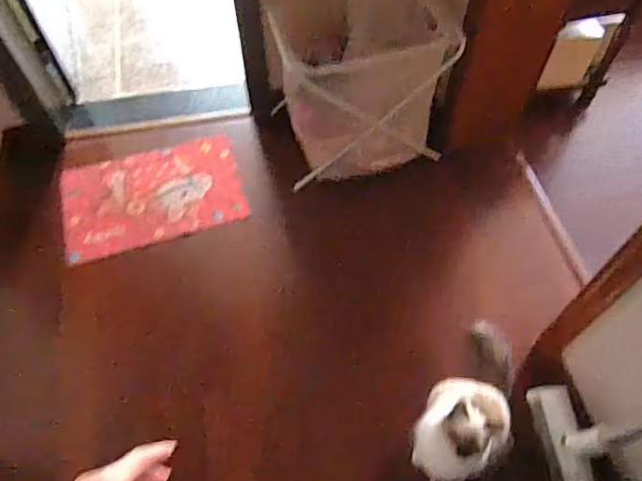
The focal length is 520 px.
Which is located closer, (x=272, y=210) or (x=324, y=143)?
(x=324, y=143)

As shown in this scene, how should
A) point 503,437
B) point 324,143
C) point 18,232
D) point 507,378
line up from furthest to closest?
point 18,232
point 324,143
point 507,378
point 503,437

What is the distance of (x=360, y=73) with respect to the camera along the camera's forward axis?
4.937ft

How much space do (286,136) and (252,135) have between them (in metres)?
0.143

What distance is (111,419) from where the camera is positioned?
1.468m

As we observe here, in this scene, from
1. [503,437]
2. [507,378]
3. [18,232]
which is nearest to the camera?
[503,437]

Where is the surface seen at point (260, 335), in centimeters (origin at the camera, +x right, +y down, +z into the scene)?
(-18.7, 30.2, 169.3)

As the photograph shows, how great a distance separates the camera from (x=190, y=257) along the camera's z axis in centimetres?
193.7

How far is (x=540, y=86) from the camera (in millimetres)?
1882

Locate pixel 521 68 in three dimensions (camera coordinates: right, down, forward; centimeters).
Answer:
(64.1, -54.9, 159.8)

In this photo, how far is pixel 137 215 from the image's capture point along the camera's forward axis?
5.716 ft

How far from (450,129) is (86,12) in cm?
160.3

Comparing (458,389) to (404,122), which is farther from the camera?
(404,122)

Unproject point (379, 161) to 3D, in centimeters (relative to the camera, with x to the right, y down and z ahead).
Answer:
(19.9, -26.5, 171.8)

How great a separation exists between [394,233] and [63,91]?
1.274 m

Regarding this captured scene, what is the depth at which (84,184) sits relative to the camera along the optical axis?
179.1 cm

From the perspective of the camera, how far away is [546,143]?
201.1cm

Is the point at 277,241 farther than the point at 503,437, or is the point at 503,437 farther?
the point at 277,241

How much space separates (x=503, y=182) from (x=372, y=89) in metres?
0.565

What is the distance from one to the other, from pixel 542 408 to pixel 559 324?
246mm

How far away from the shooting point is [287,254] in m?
2.034

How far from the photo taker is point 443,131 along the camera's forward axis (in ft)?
5.785

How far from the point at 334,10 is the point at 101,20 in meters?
1.202
